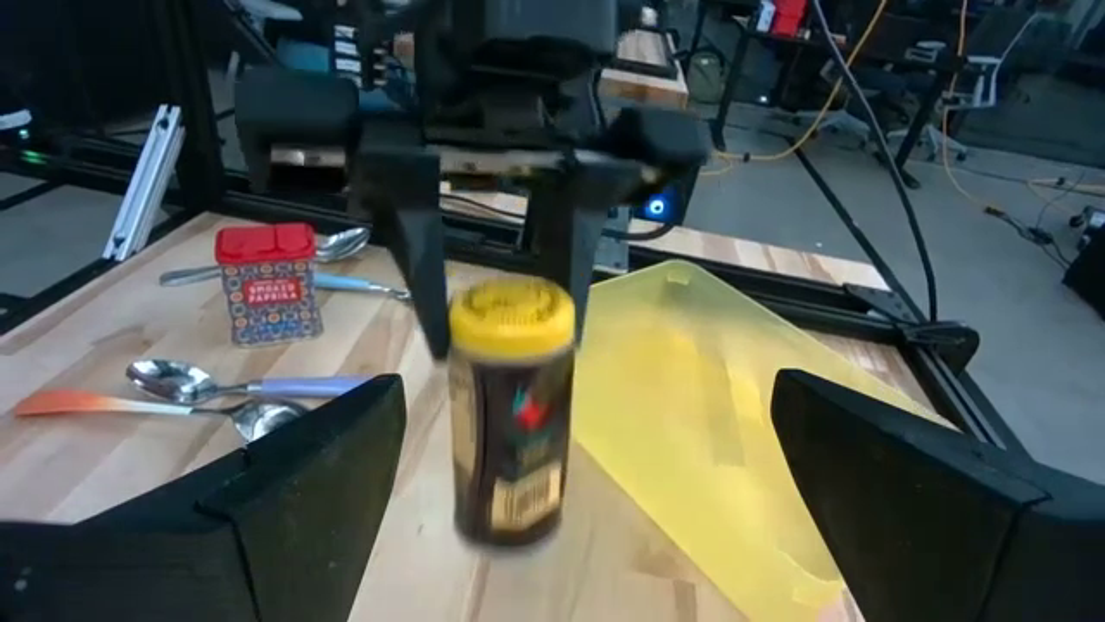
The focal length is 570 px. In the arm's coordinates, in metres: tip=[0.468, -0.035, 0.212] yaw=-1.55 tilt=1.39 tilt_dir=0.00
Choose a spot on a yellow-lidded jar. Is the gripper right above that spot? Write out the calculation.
Yellow-lidded jar: pixel (510, 412)
Going straight down, the gripper lands: below the image
Gap right in the image ≈ -0.017 m
Gap up in the image ≈ 0.072 m
Image right, in the arm's axes = (cos(yaw), sin(yaw)) = (cos(-1.55), sin(-1.55)) = (0.021, -1.000)
Image up, in the arm's axes = (-sin(yaw), cos(yaw)) = (1.000, 0.021)
Move = gap right * image right + gap up * image up = -0.017 * (0.021, -1.000) + 0.072 * (1.000, 0.021) = (0.072, 0.019) m
Target = tip + move = (0.468, -0.035) + (0.072, 0.019) = (0.540, -0.016) m
Distance to move = sqrt(0.072^2 + 0.019^2) = 0.074 m
Lined up (within 0.02 m)? 0.074 >= 0.02, so no
